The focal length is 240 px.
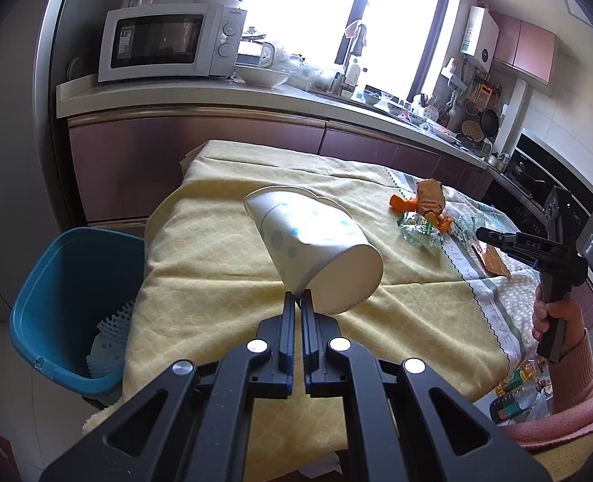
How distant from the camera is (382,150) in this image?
0.788 m

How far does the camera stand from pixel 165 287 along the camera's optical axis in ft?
0.527

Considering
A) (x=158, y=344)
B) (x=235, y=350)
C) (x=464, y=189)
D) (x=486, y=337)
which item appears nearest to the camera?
(x=235, y=350)

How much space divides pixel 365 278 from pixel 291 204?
6.2 centimetres

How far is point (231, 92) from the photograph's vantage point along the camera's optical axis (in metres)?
0.477

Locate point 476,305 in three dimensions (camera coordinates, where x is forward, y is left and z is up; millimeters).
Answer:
(240, -231, -84)

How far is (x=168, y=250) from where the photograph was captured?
19.0 cm

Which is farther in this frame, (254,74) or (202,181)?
(254,74)

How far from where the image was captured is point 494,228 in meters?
0.473

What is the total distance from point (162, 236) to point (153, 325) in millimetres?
94

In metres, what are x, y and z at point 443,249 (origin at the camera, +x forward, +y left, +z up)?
(0.320, -0.223, -0.013)

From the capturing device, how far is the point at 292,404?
126mm

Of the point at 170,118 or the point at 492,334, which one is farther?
the point at 170,118

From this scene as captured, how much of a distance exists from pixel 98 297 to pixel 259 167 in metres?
0.324

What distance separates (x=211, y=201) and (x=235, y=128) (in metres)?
0.377

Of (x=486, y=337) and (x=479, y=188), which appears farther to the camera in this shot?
(x=479, y=188)

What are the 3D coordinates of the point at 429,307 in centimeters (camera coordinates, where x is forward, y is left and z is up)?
(21.9, -13.9, -7.0)

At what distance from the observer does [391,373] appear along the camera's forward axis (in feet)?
0.239

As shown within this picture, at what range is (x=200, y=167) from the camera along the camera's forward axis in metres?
0.300

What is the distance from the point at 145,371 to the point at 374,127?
0.827 meters

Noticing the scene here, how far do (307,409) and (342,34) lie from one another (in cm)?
154.9

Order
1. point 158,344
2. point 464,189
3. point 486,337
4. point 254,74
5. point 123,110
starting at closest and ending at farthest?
point 158,344
point 486,337
point 123,110
point 254,74
point 464,189

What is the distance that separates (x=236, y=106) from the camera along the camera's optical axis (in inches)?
20.19
